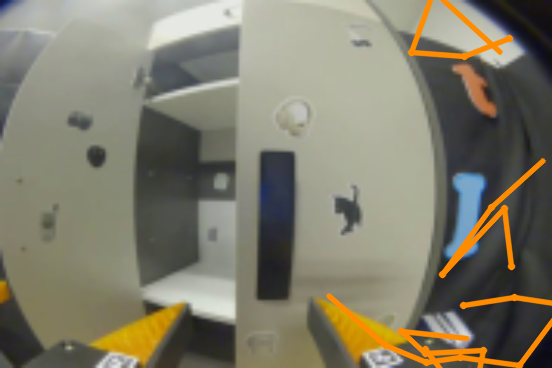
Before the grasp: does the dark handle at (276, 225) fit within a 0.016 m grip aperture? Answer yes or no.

no

